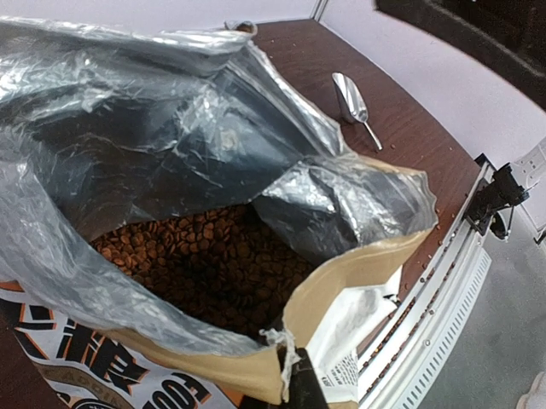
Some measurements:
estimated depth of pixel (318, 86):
59 centimeters
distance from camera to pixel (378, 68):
74 centimeters
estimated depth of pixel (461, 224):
52 centimeters
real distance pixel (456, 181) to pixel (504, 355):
40 centimeters
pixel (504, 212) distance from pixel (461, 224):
21 centimeters
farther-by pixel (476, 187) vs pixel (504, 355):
21 centimeters
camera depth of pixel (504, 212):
59 centimeters
